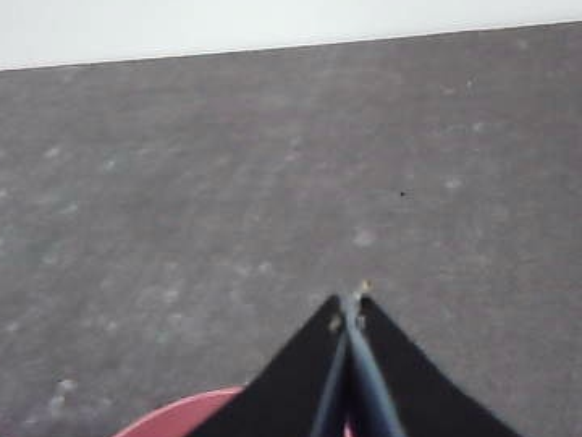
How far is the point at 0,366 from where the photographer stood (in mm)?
515

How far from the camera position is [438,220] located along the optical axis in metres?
0.533

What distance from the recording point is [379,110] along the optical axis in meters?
0.675

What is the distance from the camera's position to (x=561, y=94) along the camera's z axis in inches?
24.76

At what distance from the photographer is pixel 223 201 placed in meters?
0.613

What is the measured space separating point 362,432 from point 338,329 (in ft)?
0.061

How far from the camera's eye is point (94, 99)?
820 millimetres

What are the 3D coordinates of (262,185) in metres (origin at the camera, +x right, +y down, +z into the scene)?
(-0.024, -0.028, 0.621)

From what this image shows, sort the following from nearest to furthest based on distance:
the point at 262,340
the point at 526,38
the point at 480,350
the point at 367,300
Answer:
the point at 367,300 → the point at 480,350 → the point at 262,340 → the point at 526,38

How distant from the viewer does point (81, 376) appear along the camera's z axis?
491mm

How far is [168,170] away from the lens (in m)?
0.668

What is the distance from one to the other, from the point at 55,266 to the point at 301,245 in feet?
0.645

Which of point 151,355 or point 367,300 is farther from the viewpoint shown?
point 151,355

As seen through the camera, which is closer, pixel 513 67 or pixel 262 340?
pixel 262 340

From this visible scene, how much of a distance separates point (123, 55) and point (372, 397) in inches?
33.60

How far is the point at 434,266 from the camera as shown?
0.497m

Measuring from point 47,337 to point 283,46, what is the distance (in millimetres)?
446

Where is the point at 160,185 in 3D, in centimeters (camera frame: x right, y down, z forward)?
(-11.4, -3.0, 65.4)

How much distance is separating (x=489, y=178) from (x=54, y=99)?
0.518m

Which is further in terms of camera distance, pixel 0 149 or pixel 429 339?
pixel 0 149

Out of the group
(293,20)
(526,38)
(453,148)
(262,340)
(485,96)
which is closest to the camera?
(262,340)

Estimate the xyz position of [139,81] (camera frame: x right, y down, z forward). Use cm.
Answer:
(-17.1, -15.6, 83.6)

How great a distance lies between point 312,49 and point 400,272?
1.280ft
